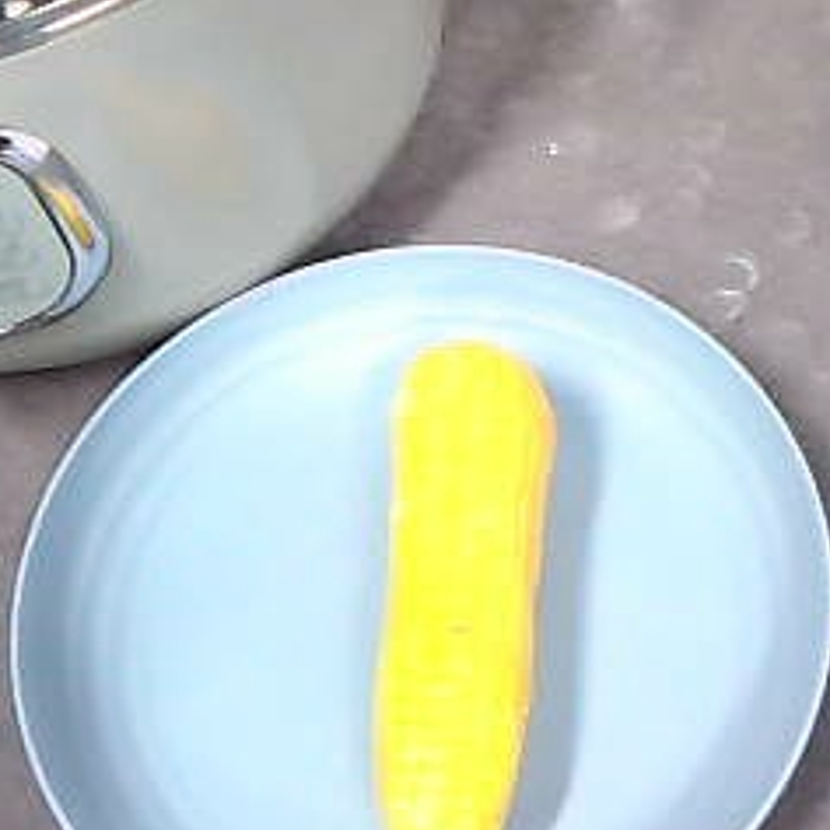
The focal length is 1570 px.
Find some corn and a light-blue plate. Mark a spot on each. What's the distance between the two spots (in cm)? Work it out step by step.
Corn: at (471, 418), depth ≈ 38.9 cm
Light-blue plate: at (201, 583), depth ≈ 41.2 cm
Gap in the image plane ≈ 8.2 cm
Depth gap = 41.2 − 38.9 = 2.3 cm
Distance = √(gap in the image plane² + depth gap²) = √(8.2² + 2.3²) = 8.5 cm
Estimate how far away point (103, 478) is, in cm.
42.5
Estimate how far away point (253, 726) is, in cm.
38.5
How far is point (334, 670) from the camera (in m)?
0.39
